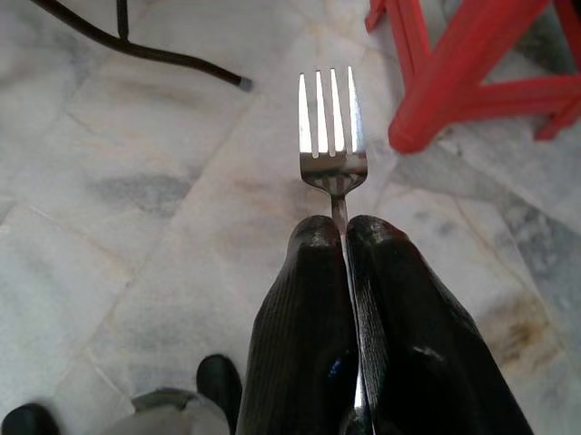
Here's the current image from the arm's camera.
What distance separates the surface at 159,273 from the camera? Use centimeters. Around 66.8 centimeters.
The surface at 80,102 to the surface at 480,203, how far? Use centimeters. Around 85.4 centimeters.
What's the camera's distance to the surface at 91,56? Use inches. Around 32.4 inches.
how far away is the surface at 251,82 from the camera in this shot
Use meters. Around 0.784 meters.
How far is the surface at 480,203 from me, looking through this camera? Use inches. Around 28.1 inches.
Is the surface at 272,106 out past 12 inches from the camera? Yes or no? Yes.
